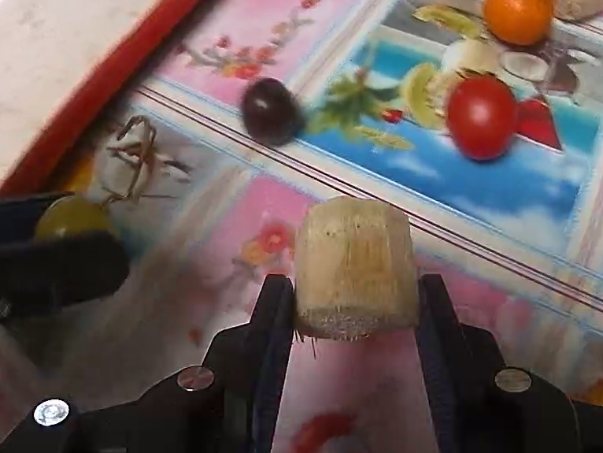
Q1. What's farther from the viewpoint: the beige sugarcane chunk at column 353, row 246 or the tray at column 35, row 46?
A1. The tray.

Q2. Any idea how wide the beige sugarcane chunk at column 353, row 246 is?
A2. Approx. 2.9 cm.

